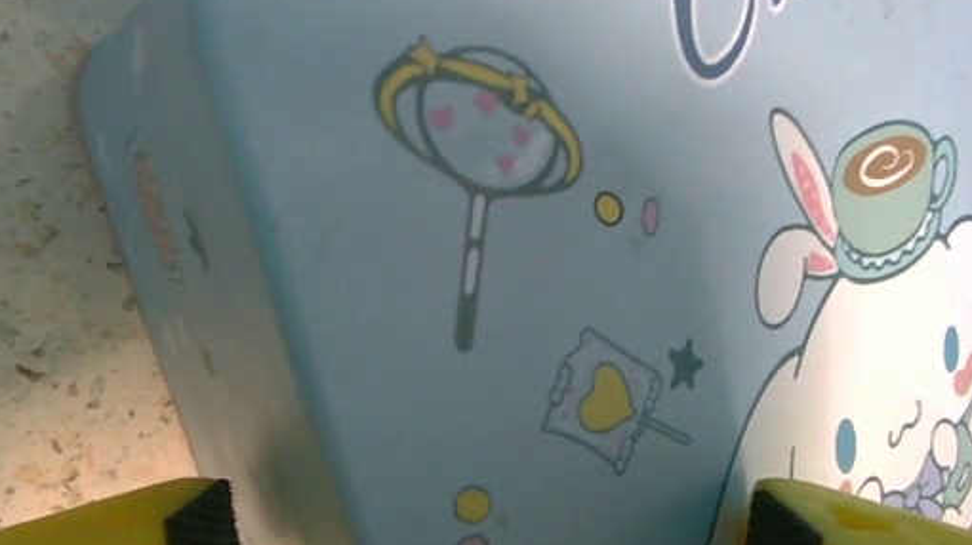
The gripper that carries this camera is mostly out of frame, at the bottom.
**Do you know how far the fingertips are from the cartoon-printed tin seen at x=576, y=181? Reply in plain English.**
About 4.5cm straight-line.

